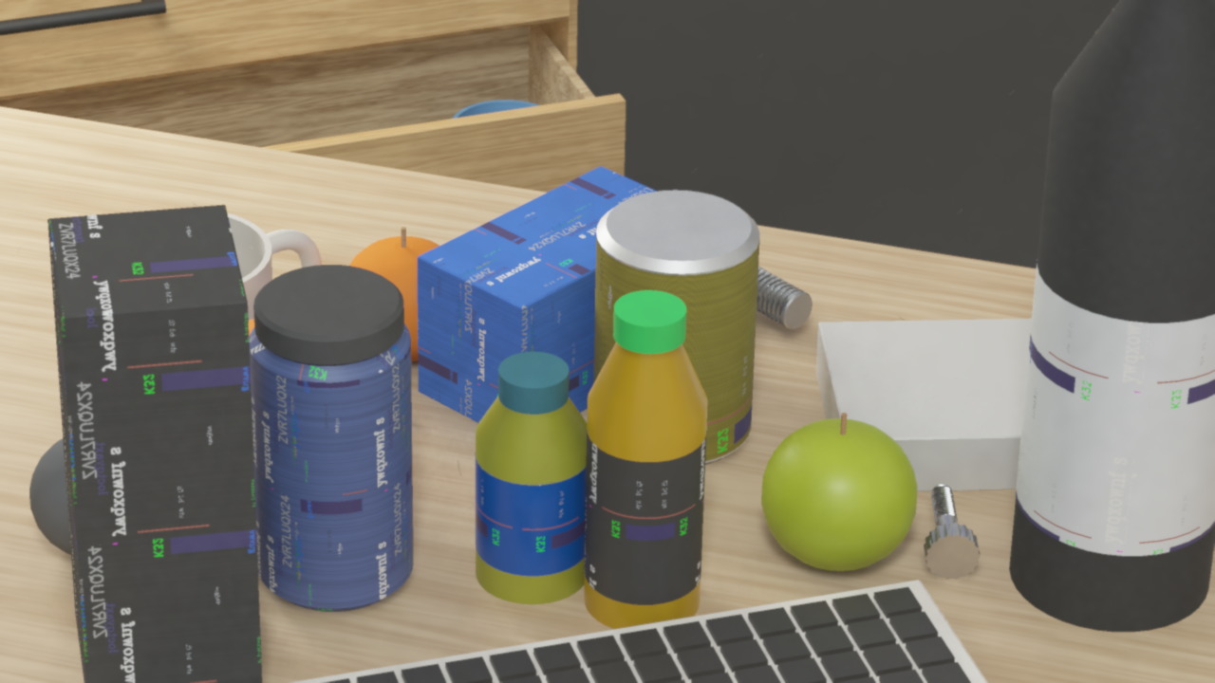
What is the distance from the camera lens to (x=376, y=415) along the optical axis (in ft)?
4.943

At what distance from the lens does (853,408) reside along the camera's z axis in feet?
5.419

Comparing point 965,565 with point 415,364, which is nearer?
point 965,565

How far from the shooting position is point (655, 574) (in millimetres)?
1532

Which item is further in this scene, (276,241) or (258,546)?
(276,241)

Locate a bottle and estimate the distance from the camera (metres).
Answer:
(531, 485), 1.532 metres

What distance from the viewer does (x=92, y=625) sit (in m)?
1.460

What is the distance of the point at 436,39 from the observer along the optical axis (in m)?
2.843

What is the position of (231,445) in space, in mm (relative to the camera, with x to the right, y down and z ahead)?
(-149, 41, 1429)

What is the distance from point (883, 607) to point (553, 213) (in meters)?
0.284

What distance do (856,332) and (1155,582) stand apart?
0.230m

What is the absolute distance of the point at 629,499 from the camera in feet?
4.963

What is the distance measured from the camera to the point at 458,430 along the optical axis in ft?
5.527

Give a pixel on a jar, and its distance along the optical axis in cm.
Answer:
(332, 437), 150.4 cm

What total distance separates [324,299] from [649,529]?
168mm

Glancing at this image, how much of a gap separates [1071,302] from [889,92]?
1908 mm

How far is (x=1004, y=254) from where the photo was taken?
3120mm

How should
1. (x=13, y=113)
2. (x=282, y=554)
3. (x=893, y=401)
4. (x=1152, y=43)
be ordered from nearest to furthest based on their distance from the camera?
(x=1152, y=43) < (x=282, y=554) < (x=893, y=401) < (x=13, y=113)

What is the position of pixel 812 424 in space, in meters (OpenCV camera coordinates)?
(0.090, 0.036, 1.584)
